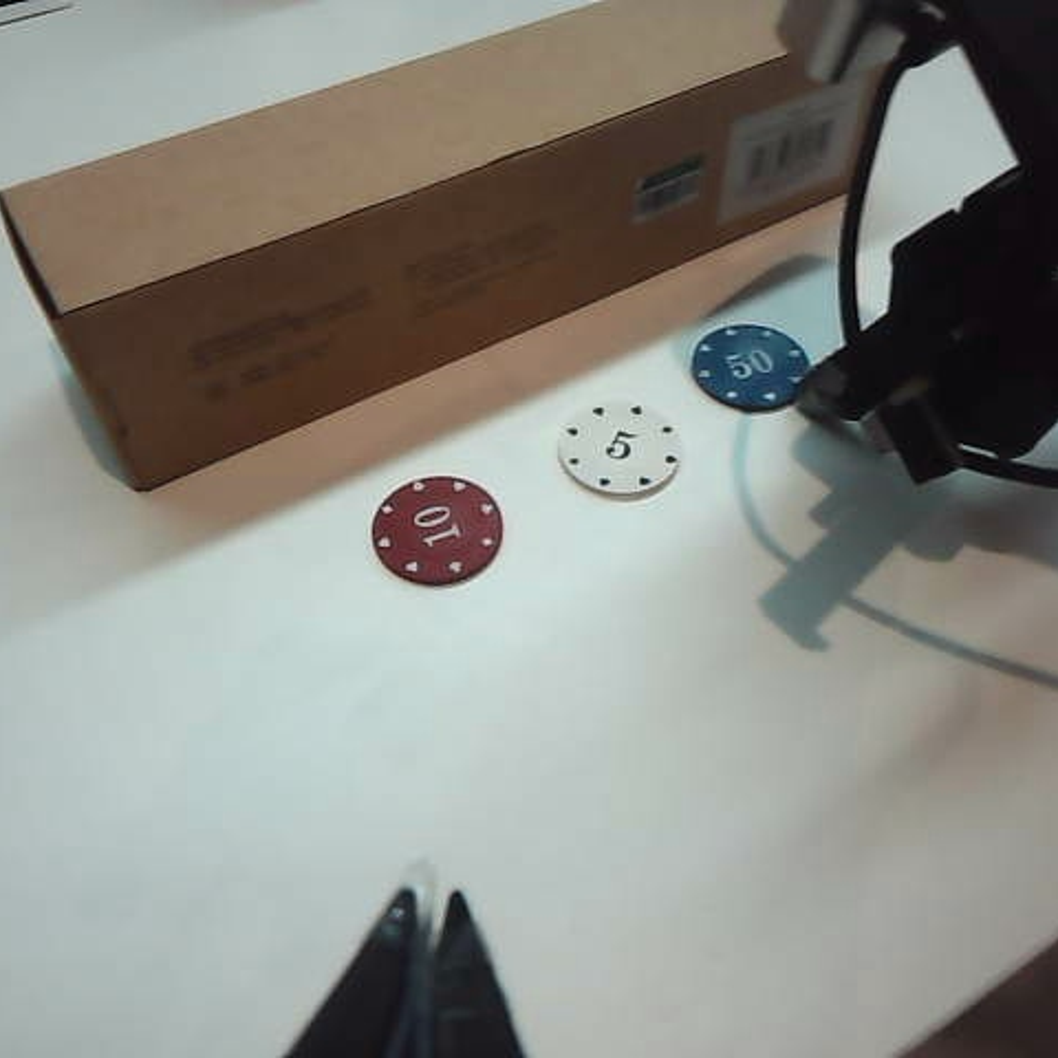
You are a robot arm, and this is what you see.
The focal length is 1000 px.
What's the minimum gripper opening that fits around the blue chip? Looks like 36 mm.
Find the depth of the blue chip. The camera is 330 mm from the blue chip.
